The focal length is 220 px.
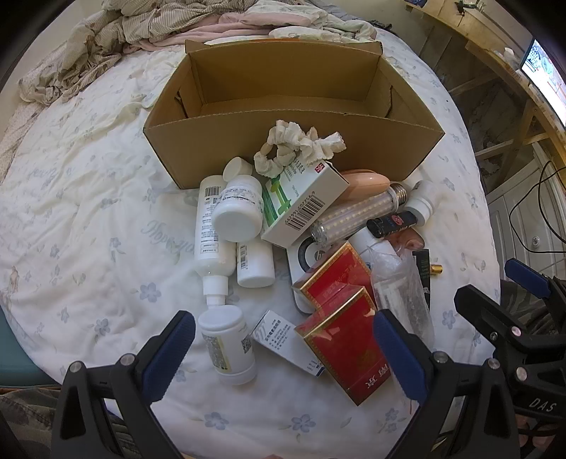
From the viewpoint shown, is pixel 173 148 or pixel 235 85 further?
pixel 235 85

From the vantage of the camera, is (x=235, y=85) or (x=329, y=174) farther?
(x=235, y=85)

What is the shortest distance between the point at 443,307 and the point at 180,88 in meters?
0.39

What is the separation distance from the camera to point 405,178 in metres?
0.23

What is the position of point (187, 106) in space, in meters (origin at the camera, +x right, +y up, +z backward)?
(-0.119, 0.170, -0.210)

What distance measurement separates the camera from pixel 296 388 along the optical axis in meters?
0.16

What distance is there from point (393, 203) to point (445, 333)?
162mm

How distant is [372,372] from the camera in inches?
5.34

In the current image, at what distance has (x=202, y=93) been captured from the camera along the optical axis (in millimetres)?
249

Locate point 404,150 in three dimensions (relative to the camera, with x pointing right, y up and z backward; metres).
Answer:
(0.116, 0.089, -0.172)

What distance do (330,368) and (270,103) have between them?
0.32 m

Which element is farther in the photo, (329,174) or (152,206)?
(152,206)

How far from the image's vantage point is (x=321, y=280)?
0.500ft

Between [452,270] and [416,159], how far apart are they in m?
0.14

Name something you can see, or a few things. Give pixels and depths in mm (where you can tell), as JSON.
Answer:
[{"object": "floral bedspread", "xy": [88, 211]}, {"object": "tall white bottle", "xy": [208, 228]}, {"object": "white jar", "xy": [238, 211], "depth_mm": 149}, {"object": "small white pill bottle", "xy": [228, 347], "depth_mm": 147}, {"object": "open cardboard box", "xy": [236, 130], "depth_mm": 148}, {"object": "small white medicine carton", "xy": [288, 347], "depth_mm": 159}]

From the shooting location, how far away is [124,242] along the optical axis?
193 millimetres

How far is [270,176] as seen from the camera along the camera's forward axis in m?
0.17

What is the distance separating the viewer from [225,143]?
6.31 inches
